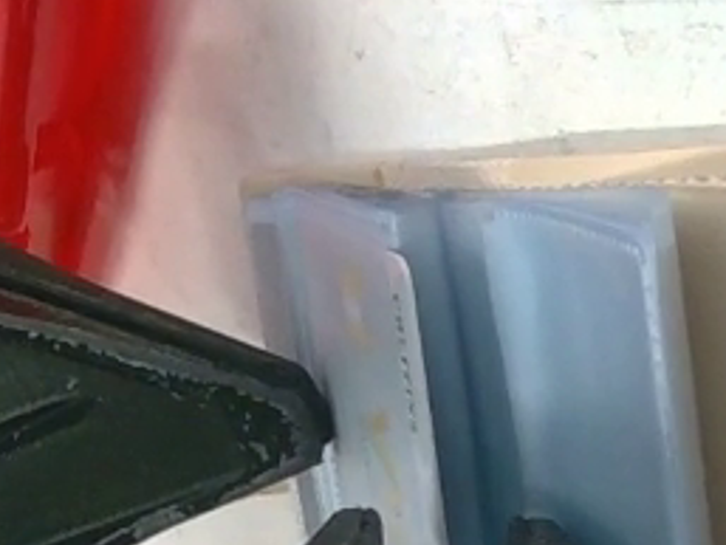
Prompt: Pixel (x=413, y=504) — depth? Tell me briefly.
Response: In this image, the depth of pixel (x=413, y=504) is roughly 16 cm.

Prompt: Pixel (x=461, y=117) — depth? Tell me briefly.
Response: In this image, the depth of pixel (x=461, y=117) is roughly 16 cm.

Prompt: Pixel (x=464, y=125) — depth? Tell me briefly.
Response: In this image, the depth of pixel (x=464, y=125) is roughly 16 cm.

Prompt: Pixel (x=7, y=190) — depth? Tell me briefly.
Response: In this image, the depth of pixel (x=7, y=190) is roughly 30 cm.

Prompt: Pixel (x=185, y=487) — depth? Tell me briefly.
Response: In this image, the depth of pixel (x=185, y=487) is roughly 19 cm.

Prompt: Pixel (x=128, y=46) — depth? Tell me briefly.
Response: In this image, the depth of pixel (x=128, y=46) is roughly 29 cm.

